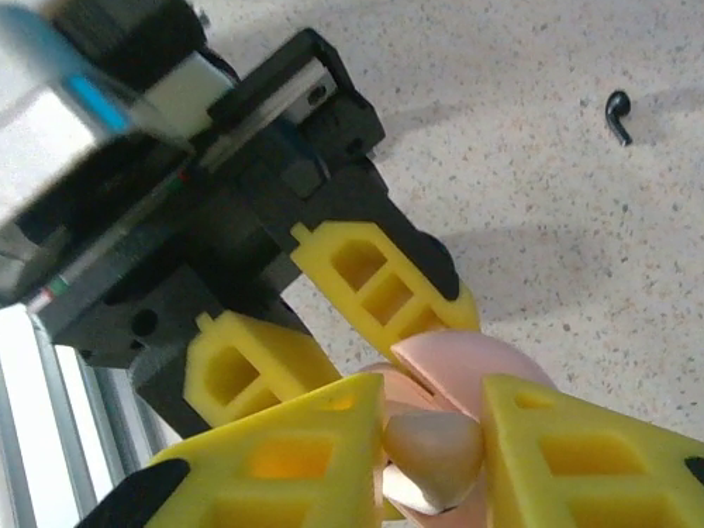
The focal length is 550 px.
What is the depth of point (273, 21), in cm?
39.3
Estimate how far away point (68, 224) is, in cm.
8.4
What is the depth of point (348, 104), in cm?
15.3
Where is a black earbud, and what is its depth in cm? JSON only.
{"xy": [617, 109], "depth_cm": 31.9}
